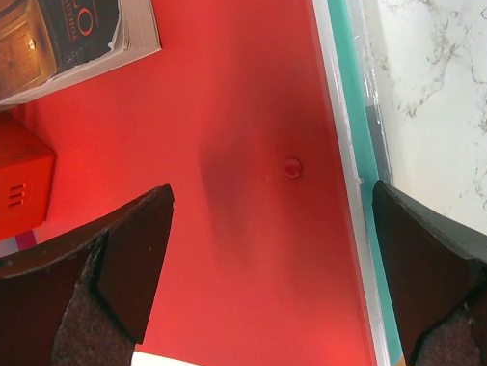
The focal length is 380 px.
Prompt: Suppose a sheet of paper hides the photo's left half. Would most of the red box near (5, 180) be hidden?
Response: yes

Prompt: If you swept your gaze across the photo from one side edge to the other, which edge, right or left, should you start from to reach the book near (56, 4) as early as possible?
Response: left

